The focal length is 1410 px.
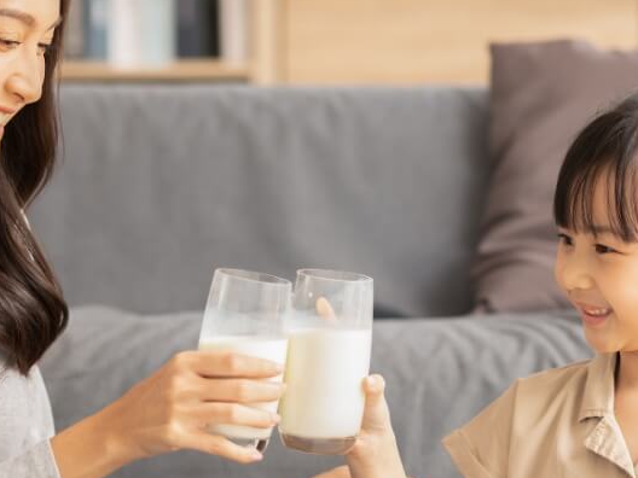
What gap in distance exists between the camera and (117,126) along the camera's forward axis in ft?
7.40

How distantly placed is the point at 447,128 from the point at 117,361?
0.75 m

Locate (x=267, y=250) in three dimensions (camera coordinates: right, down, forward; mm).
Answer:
(-81, 18, 2232)

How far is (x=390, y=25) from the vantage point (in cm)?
335

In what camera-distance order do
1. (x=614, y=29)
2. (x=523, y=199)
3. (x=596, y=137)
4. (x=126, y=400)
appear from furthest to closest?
(x=614, y=29) → (x=523, y=199) → (x=596, y=137) → (x=126, y=400)

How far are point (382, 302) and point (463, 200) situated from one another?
216mm

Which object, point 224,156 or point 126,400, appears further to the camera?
point 224,156

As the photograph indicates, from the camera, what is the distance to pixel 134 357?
5.99 ft

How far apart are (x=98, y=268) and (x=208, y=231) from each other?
18 centimetres

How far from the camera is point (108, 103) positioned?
7.47ft

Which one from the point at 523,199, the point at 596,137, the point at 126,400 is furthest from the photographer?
the point at 523,199

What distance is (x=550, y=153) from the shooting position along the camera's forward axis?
7.09 feet

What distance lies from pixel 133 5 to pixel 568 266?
2.41 m

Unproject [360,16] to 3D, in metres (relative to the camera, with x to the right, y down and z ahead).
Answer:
(0.10, -0.53, 3.35)

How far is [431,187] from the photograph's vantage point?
2272 mm

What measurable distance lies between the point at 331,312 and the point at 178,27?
253 centimetres

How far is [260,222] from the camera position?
7.36 ft

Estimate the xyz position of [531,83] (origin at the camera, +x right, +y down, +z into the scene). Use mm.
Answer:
(336, -246, 2235)

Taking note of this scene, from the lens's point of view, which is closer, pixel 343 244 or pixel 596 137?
pixel 596 137

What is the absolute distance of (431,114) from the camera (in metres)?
2.31

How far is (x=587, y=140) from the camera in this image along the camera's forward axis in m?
1.22

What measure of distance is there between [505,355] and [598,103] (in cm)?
54

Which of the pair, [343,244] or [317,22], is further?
[317,22]
